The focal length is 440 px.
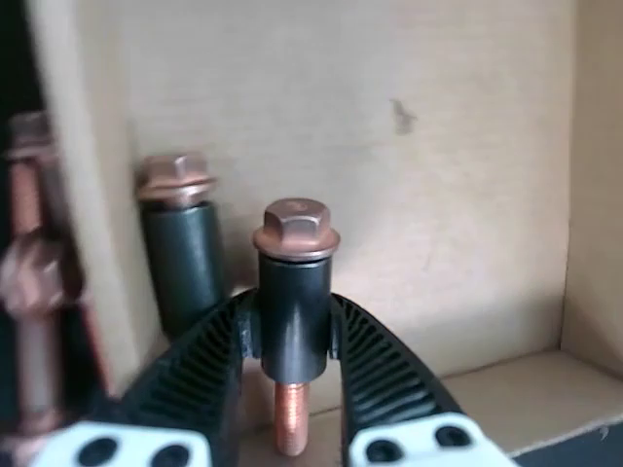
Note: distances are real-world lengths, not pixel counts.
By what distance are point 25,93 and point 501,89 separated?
16.2 cm

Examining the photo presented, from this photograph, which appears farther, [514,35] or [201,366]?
[514,35]

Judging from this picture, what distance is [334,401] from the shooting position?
6.14 inches

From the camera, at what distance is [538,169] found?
18.2 cm

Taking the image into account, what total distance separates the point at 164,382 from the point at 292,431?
0.060m

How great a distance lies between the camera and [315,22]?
14.5 centimetres

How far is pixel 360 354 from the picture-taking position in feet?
0.332

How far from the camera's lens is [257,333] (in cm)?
12.3

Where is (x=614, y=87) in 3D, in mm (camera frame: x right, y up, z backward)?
(114, 52, -163)

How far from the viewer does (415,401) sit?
3.39 inches

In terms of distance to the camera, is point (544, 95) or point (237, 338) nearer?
point (237, 338)

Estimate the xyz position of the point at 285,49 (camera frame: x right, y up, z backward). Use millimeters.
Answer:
(-7, 58, -143)

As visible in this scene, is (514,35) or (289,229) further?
(514,35)

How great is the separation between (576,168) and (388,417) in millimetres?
151

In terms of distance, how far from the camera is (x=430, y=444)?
2.91 inches

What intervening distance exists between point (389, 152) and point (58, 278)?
11.2 cm

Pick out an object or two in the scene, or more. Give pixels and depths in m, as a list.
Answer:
- cardboard box (438, 146): 0.166 m

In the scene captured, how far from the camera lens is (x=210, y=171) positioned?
5.58 inches
